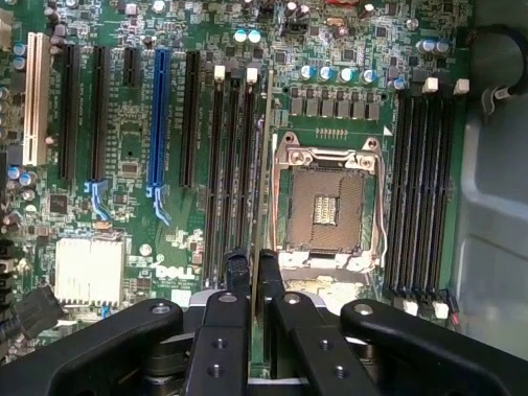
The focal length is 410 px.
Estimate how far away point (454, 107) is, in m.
0.27
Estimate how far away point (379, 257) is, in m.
0.28
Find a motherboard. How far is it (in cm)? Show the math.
Position in the image: (178, 129)
Opposite edges: (5, 165), (462, 143)
Apparent size = √((462 − 5)² + (165 − 143)²) = 458 px
Physical size ≈ 31.2 cm
Distance = focal length × physical size / apparent size = 410 × 31.2 / 458 = 27.9 cm
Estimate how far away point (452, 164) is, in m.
0.28
